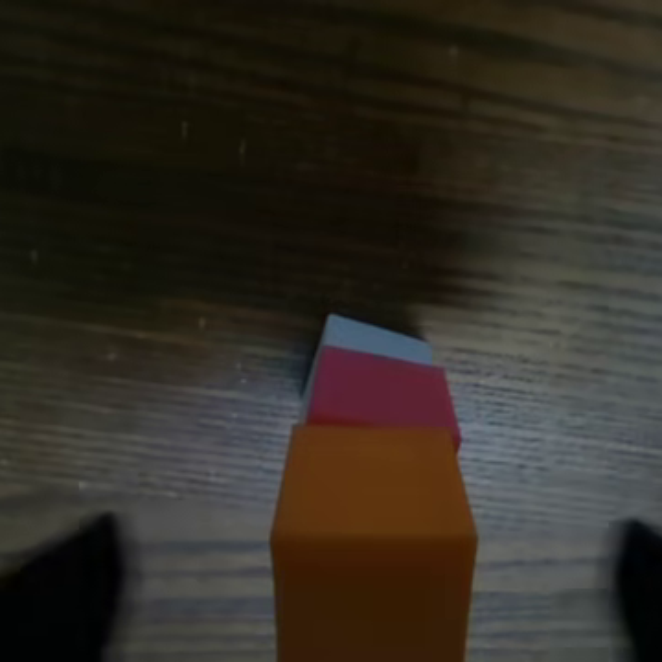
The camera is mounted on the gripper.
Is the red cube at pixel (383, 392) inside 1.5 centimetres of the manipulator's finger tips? No
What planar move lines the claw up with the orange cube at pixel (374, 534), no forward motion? 0.2 centimetres right and 1.9 centimetres up
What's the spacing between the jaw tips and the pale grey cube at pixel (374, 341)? 5.6 centimetres
